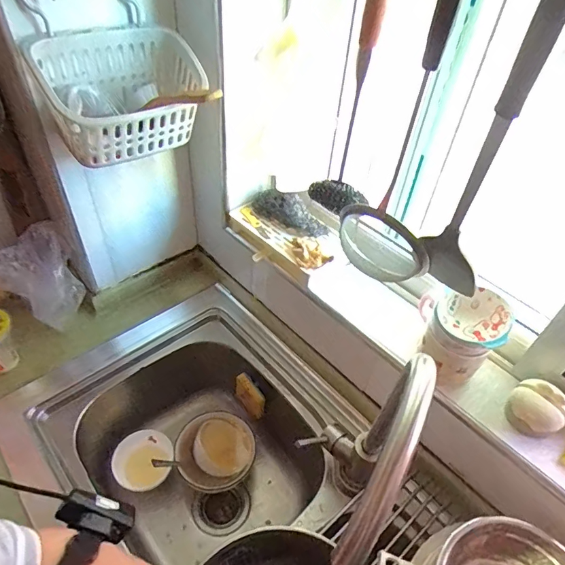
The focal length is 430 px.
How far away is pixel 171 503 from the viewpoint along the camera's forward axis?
0.800 metres

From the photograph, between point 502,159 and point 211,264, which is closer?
point 502,159

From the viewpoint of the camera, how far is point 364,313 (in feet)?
2.594

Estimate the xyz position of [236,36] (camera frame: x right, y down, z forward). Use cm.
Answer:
(-6.3, -34.1, 59.7)

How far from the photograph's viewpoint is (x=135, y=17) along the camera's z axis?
63.0 centimetres

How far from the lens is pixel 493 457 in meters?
0.613

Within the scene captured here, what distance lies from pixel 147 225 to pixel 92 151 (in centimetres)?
32.8

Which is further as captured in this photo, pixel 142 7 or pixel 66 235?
pixel 66 235

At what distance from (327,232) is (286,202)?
9.2 cm

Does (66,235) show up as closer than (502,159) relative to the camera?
No

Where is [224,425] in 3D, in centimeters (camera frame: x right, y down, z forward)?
(-11.6, 28.8, 85.2)

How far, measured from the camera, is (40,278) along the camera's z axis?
2.358ft

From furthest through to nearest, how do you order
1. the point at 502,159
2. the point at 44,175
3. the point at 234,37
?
the point at 44,175 > the point at 234,37 > the point at 502,159

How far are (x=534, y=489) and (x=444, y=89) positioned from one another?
1.799 ft

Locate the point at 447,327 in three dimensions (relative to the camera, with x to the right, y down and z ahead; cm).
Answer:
(22.1, 6.1, 56.8)

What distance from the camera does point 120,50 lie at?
0.599m

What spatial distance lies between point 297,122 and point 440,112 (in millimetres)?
218

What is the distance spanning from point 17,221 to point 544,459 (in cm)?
100.0

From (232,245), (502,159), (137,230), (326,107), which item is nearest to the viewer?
(502,159)

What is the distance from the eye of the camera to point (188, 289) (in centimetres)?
91.0

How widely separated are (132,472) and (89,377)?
21.5cm

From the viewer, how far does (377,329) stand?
2.617 feet

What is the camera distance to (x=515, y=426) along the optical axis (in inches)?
22.03
